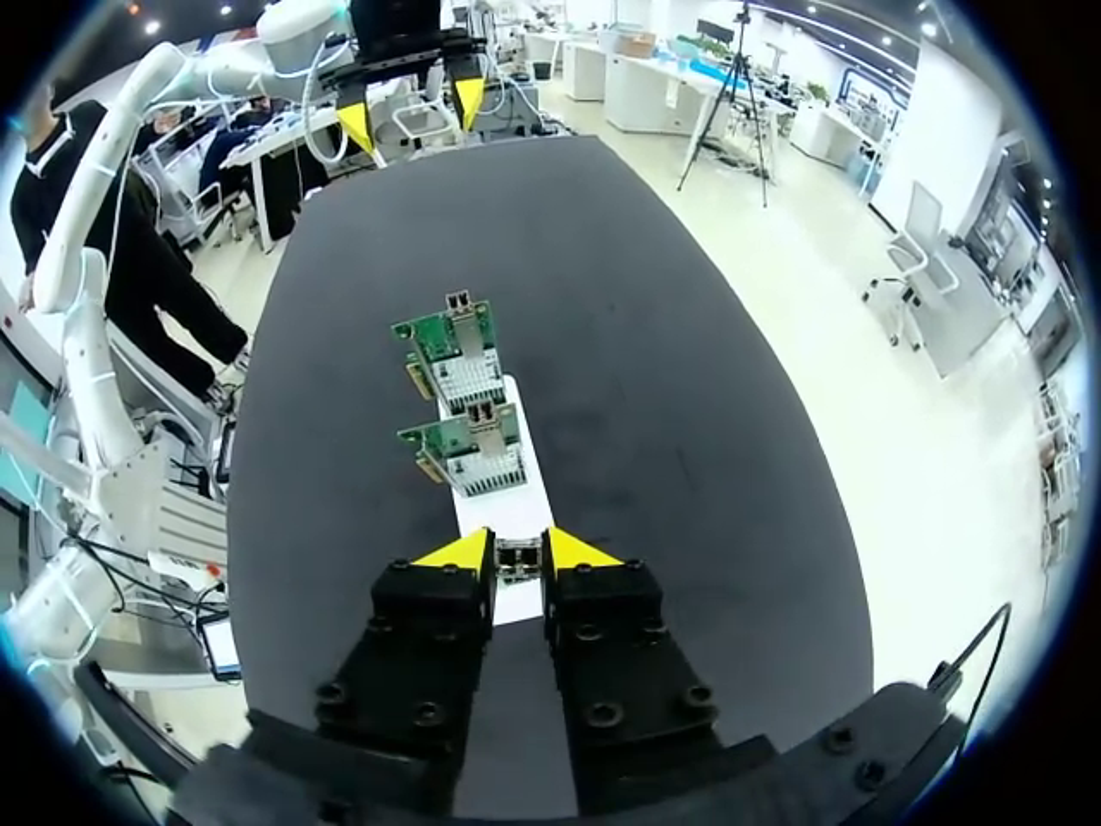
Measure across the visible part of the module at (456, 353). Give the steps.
Real size ≈ 6.7 cm
Endpoints: (406, 367), (494, 343)
Apparent size = √((494 - 406)² + (367 - 343)²) = 91 px
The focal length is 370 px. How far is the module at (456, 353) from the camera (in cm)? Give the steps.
Depth = focal length × real size / apparent size = 370 × 6.7 / 91 = 27.2 cm
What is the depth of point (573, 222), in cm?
49.2
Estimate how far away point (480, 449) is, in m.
0.22
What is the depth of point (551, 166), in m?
0.59
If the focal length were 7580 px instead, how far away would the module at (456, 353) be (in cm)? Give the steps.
Depth = focal length × real size / apparent size = 7580 × 6.7 / 91 = 558.1 cm
